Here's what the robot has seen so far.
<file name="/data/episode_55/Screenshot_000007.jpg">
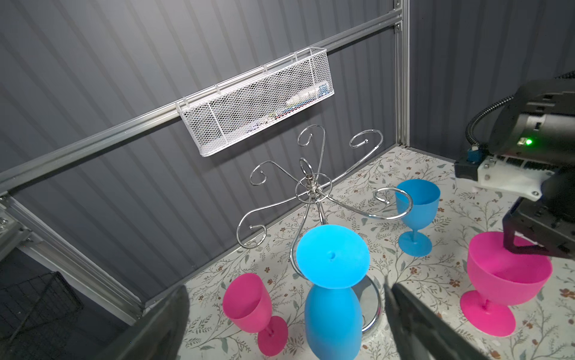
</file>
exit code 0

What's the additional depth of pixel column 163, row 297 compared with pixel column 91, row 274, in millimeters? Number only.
106

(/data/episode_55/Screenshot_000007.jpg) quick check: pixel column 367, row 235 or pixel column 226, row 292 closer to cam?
pixel column 226, row 292

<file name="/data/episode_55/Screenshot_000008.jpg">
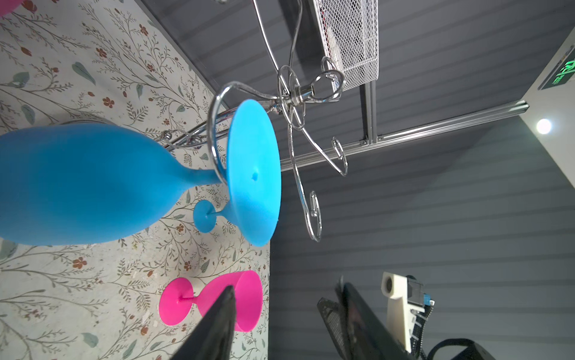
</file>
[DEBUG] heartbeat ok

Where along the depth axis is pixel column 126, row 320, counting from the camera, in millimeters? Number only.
305

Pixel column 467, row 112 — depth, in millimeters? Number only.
740

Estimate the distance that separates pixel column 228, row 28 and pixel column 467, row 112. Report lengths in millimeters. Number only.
851

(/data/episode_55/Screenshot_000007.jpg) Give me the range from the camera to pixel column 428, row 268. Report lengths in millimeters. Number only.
469

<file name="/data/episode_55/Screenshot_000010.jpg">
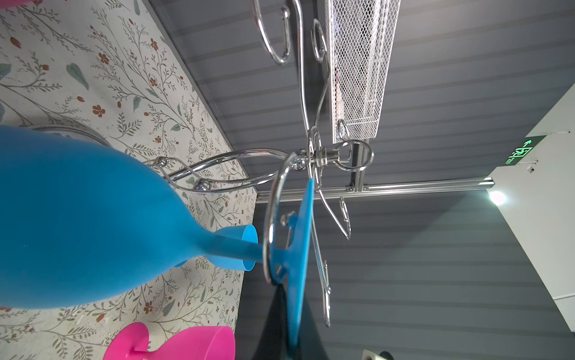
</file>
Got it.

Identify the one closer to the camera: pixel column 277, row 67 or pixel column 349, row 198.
pixel column 277, row 67

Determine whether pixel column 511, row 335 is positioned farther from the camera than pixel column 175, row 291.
yes

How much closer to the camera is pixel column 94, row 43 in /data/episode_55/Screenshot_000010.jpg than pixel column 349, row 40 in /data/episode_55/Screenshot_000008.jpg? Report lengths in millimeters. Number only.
139

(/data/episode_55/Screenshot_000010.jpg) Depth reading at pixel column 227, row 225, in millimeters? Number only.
636

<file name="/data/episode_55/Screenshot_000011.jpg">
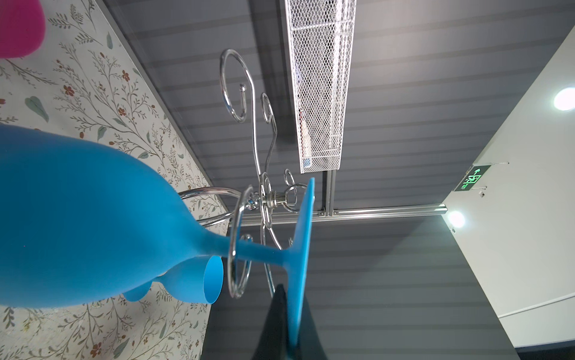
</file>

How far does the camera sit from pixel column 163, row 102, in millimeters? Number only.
530

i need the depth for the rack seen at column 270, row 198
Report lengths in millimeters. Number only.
206

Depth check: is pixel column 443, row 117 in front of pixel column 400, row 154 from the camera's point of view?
yes

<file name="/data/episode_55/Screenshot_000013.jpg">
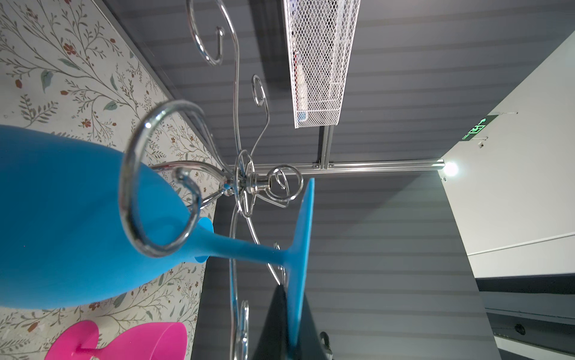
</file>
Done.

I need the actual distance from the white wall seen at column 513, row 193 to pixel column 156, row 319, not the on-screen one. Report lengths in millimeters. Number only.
2450

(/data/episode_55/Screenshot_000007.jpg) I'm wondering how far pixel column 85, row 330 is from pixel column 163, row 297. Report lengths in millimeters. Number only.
189

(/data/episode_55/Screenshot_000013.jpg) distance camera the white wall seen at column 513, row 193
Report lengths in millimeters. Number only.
1634

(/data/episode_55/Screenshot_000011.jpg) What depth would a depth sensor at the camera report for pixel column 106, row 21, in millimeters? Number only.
383

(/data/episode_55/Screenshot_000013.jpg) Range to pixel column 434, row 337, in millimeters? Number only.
626

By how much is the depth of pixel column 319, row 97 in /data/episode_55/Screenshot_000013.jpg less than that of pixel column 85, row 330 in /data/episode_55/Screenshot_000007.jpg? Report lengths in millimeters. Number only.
69

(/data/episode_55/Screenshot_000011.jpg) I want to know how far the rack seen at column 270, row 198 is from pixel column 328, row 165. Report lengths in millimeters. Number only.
364

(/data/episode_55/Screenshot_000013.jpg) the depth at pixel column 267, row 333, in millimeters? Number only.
66

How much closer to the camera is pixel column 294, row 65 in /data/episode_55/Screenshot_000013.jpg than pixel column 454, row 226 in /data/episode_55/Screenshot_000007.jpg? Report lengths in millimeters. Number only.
164

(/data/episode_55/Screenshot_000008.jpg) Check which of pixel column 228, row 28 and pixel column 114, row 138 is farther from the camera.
pixel column 228, row 28

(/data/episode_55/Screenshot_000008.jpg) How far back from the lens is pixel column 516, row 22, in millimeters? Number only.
493

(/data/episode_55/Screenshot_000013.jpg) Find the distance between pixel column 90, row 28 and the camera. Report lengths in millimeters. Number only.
352

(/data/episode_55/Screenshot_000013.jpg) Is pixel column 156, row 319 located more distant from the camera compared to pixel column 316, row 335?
yes

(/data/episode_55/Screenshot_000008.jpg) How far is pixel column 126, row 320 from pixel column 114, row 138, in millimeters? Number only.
321

